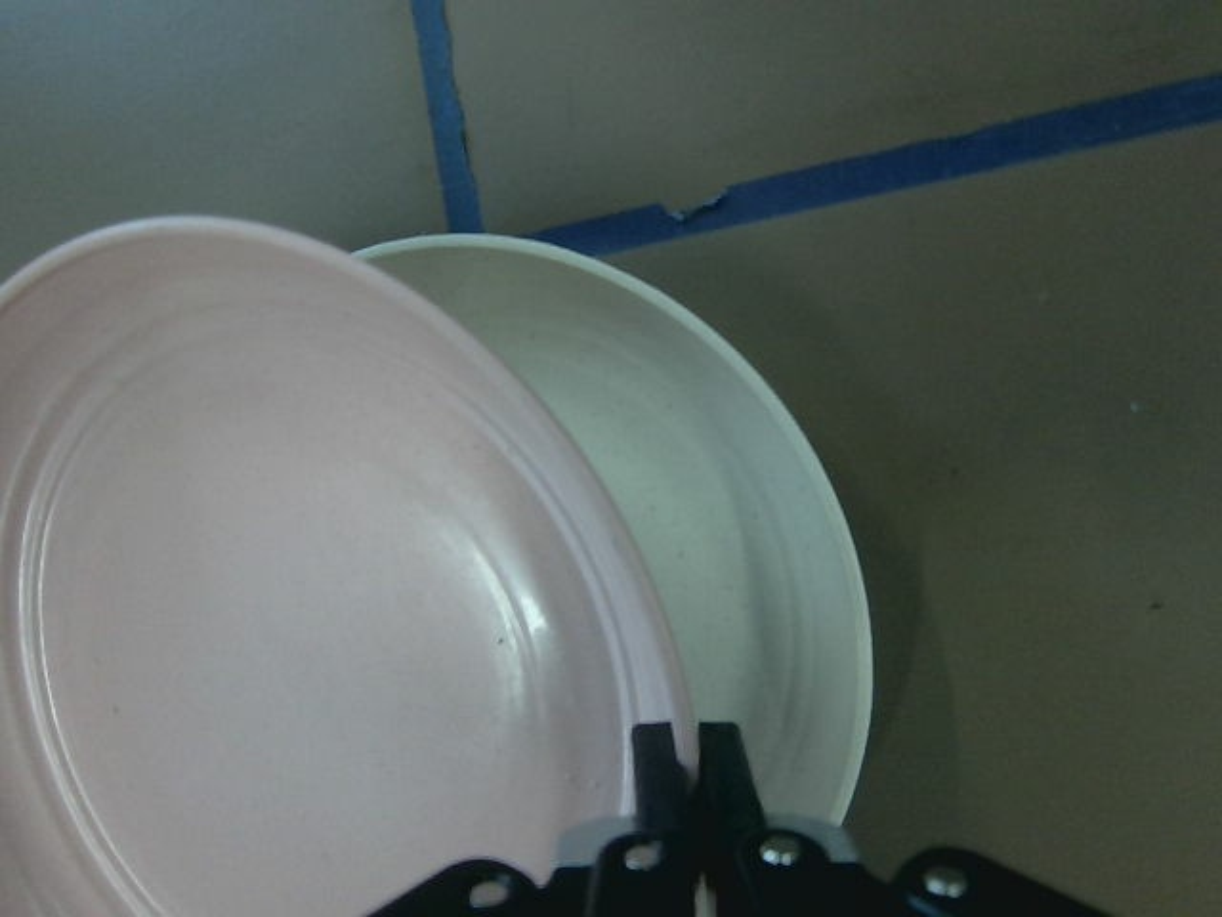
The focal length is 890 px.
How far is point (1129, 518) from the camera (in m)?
0.200
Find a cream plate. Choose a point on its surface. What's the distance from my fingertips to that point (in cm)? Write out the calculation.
Where the fingertips would meet: pixel (684, 779), depth ~ 16.0 cm
Cream plate: pixel (726, 516), depth ~ 21.7 cm
Forward = object depth - fingertip depth = 21.7 - 16.0 = 5.7 cm
Right of the fingertips ~ 1.5 cm
Down from the fingertips ~ -4.4 cm
Total distance = sqrt(forward**2 + right**2 + down**2) = sqrt(5.7**2 + 1.5**2 + (-4.4)**2) = 7.4 cm
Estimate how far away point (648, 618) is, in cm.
15.8
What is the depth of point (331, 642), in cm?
18.9
